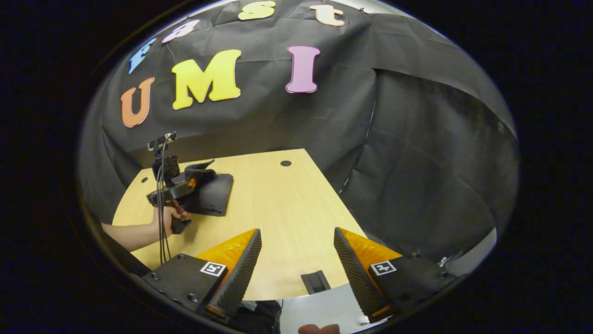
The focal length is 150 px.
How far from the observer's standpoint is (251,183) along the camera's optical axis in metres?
0.60

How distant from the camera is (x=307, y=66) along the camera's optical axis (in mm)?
561

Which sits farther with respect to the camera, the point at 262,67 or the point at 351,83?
the point at 351,83

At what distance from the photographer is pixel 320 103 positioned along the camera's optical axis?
27.80 inches

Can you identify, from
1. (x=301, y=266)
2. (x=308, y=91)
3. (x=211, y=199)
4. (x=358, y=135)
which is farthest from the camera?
(x=358, y=135)

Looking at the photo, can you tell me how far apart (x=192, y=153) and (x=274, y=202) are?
584 mm

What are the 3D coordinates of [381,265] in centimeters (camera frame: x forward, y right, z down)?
(6.5, 5.4, 6.8)

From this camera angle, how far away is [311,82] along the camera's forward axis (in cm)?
62.0

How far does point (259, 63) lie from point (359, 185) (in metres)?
1.07

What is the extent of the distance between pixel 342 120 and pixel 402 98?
0.41 meters

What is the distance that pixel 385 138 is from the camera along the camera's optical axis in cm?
76.5

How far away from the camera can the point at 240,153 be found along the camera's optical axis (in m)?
0.77

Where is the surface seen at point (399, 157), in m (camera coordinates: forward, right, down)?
(0.720, 0.591, -0.091)

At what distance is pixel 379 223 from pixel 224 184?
1.06 m

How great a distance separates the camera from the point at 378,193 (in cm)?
90.6

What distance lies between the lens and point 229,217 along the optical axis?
0.45m

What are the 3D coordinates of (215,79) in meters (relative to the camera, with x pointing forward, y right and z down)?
(0.485, -0.377, -0.476)

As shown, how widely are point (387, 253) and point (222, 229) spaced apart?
1.529 ft

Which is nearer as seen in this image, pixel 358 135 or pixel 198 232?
pixel 198 232

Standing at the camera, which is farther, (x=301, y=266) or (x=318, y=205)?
(x=318, y=205)

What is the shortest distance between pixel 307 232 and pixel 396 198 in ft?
2.35

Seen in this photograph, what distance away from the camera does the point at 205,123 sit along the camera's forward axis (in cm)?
59.9

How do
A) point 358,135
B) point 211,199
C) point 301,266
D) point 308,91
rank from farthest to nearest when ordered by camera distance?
point 358,135
point 308,91
point 211,199
point 301,266
